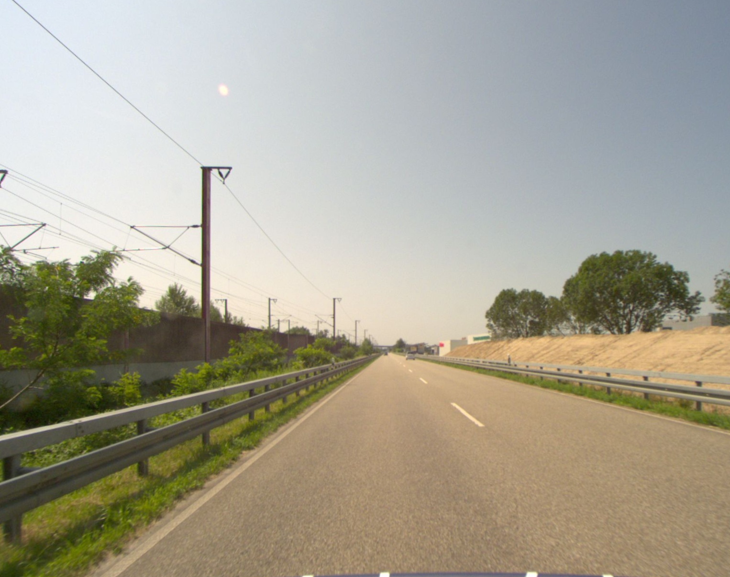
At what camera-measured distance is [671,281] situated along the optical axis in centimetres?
3714

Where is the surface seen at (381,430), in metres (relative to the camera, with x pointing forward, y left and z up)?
(8.74, -0.35, -2.98)

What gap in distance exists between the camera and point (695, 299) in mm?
39108

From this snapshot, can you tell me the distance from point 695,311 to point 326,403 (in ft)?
133

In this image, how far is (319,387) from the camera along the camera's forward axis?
61.9ft

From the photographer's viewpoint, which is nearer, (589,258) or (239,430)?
(239,430)

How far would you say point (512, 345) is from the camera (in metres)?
39.3

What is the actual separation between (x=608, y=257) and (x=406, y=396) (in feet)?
120

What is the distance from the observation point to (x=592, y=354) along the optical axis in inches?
884

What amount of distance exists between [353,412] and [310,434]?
321cm

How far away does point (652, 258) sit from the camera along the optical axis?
3978 cm

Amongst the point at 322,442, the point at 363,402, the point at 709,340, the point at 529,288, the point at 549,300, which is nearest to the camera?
the point at 322,442

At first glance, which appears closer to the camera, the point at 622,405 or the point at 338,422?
the point at 338,422

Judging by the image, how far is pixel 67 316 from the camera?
28.2ft

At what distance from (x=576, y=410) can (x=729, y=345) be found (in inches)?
297

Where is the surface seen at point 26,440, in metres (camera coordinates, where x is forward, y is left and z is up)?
(9.06, 7.06, -3.20)

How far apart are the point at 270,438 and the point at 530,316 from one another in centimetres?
6525

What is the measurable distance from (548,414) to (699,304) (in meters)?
38.7

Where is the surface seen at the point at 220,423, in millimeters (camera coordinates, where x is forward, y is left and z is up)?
(7187, 2421, -2280)

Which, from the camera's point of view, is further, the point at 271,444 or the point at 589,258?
the point at 589,258

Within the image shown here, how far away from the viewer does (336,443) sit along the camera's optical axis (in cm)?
771

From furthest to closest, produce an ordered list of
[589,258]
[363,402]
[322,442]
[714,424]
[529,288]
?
[529,288]
[589,258]
[363,402]
[714,424]
[322,442]

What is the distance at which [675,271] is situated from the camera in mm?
38656
